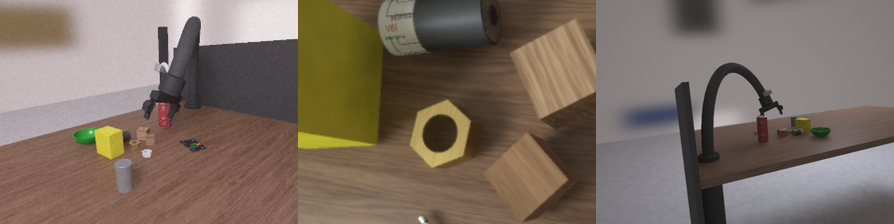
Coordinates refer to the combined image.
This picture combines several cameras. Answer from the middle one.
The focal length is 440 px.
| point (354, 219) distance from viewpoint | 27 cm |
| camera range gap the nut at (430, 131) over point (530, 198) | 5 cm |
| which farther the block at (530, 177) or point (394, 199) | point (394, 199) |
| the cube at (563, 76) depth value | 19 cm |
